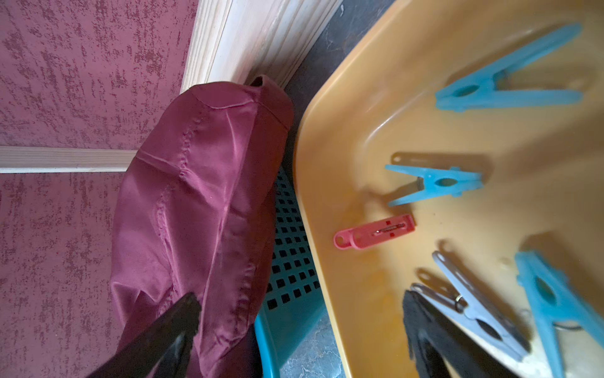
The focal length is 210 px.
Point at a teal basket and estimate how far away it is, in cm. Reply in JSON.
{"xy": [292, 310], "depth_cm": 16.0}
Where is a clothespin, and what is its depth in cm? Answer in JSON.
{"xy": [472, 92], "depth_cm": 12.0}
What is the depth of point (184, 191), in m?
0.171
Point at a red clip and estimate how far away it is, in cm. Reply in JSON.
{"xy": [361, 237], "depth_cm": 13.0}
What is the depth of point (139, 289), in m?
0.244
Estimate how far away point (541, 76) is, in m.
0.102
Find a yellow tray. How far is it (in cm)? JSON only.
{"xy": [374, 122], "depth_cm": 16.4}
